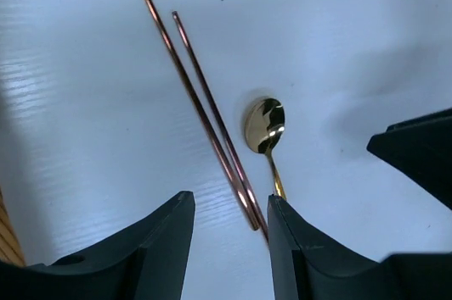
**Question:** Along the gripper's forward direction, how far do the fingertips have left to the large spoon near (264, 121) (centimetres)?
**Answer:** Close to 10.9 cm.

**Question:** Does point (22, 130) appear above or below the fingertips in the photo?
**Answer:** In the photo, point (22, 130) is above the fingertips.

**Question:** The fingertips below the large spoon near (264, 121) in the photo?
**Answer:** Yes.

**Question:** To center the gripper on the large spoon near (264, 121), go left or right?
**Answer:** The answer is right.

